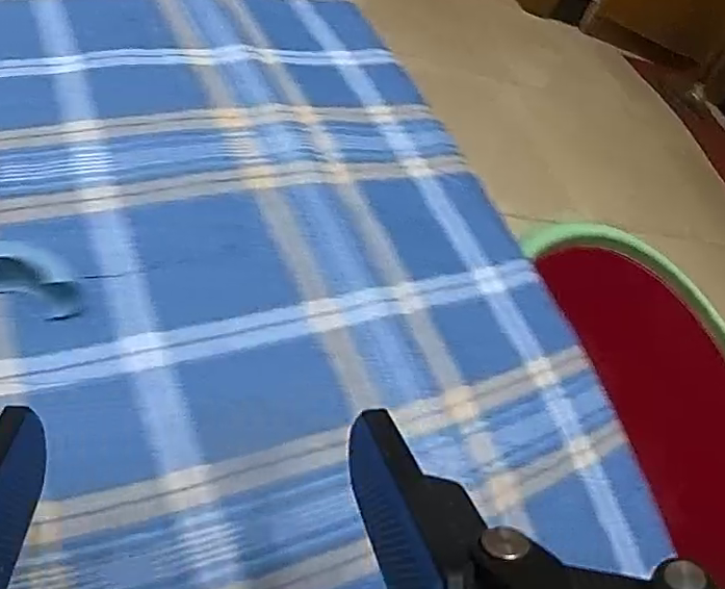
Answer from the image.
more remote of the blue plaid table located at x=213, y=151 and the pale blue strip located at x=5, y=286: the blue plaid table
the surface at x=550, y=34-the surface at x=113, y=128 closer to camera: the surface at x=113, y=128
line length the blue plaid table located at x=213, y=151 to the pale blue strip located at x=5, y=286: 108 mm
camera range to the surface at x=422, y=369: 237 mm
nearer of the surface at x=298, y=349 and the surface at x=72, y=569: the surface at x=72, y=569
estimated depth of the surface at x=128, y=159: 237 mm
